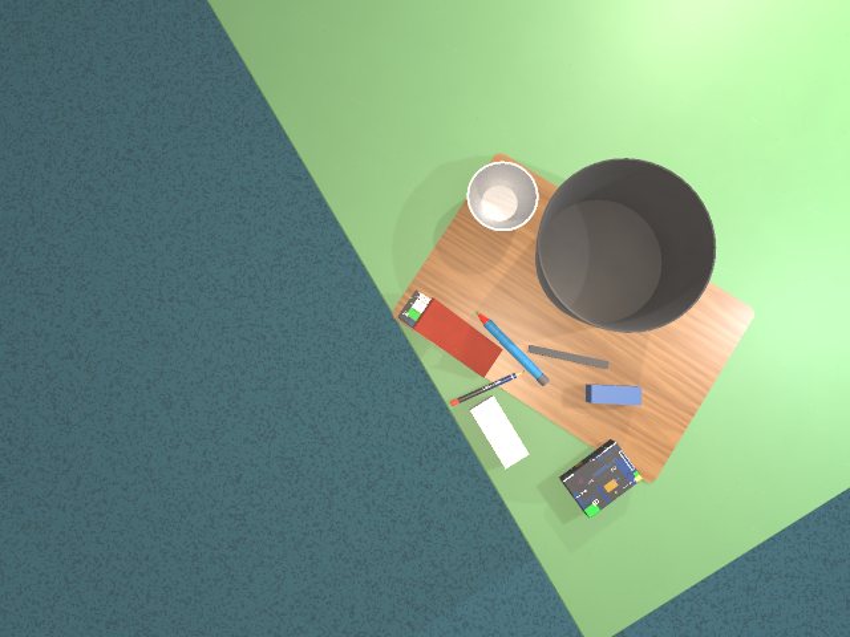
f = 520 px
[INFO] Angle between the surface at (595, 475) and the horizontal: 0 deg
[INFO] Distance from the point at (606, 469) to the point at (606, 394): 0.103 metres
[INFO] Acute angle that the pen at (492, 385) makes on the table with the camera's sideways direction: 24 deg
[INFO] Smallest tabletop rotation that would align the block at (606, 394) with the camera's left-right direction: 2 deg
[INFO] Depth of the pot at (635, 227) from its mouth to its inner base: 0.107 metres
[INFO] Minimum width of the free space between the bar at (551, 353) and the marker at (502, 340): 0.006 metres
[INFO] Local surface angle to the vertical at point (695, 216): 8 deg
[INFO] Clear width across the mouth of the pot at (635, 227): 0.221 metres
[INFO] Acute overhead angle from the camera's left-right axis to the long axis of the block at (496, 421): 59 deg
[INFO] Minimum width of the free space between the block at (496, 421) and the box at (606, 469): 0.058 metres
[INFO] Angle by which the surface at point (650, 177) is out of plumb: 9 deg
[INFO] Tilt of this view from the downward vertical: 5 deg
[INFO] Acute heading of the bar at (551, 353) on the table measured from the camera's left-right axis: 12 deg
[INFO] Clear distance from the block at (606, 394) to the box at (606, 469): 0.052 metres
